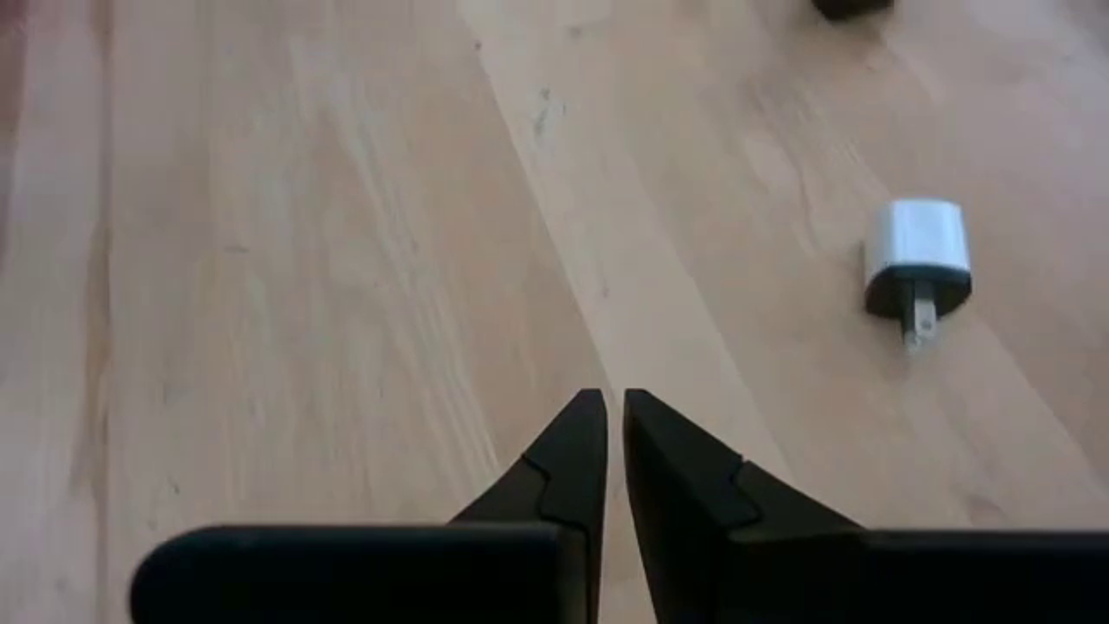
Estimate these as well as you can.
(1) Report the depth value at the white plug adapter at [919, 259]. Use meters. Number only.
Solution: 0.188
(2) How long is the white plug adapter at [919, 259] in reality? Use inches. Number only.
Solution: 2.1
